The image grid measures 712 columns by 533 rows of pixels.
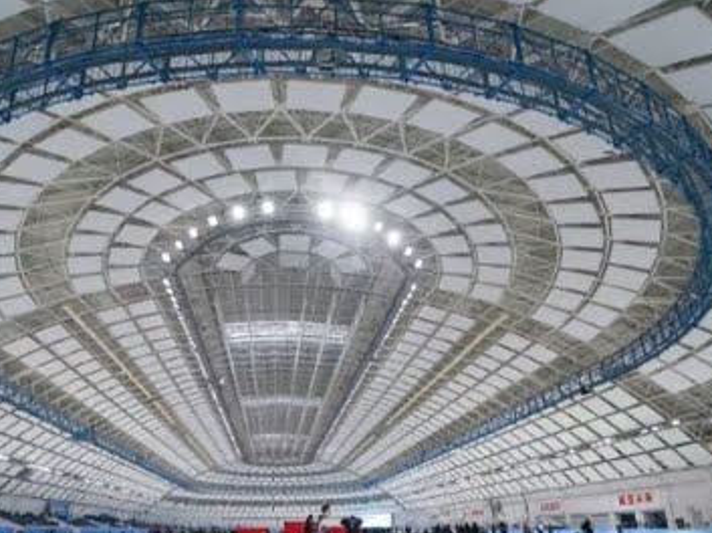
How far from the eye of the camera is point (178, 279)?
24237mm

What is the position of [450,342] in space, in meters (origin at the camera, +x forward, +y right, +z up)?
(32.36, 5.15, -4.37)

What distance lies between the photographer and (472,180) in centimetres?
1911

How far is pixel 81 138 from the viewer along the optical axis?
1554 cm

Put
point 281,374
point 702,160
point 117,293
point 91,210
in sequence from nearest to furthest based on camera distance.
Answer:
point 702,160, point 91,210, point 117,293, point 281,374

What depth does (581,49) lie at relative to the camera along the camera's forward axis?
1374cm

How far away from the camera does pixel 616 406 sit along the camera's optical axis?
39.3 metres

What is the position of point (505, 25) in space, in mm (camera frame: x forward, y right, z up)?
(13268, 3002, 4928)

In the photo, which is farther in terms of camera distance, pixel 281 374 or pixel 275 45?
pixel 281 374

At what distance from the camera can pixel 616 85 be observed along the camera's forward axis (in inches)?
563

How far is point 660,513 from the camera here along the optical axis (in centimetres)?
4482

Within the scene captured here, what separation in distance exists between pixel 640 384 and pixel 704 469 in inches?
432

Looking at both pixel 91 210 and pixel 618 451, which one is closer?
pixel 91 210

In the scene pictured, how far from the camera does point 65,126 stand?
594 inches

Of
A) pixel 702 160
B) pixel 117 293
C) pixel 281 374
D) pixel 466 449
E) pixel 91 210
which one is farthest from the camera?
pixel 466 449

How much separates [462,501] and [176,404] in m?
43.7

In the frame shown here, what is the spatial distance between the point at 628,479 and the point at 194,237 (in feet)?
141

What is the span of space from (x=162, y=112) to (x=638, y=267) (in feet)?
56.4

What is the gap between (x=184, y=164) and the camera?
17643mm

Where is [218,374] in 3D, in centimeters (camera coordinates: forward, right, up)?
(3945, -1003, -780)

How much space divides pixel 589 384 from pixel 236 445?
44081mm

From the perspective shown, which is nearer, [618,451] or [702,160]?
[702,160]

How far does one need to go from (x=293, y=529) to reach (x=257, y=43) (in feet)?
104
